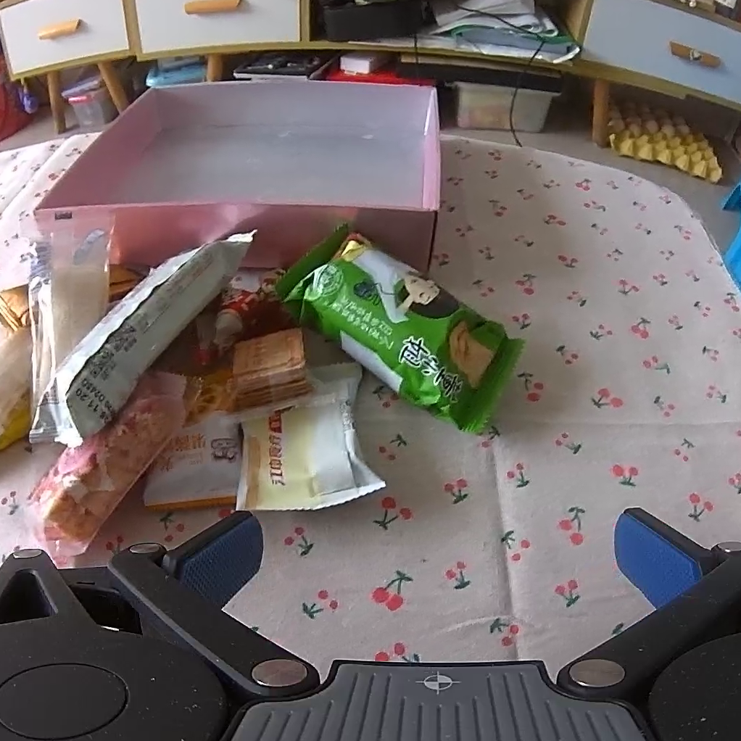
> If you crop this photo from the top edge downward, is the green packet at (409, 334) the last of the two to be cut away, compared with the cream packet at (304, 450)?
no
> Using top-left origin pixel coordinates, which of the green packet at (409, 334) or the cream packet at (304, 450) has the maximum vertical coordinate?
the cream packet
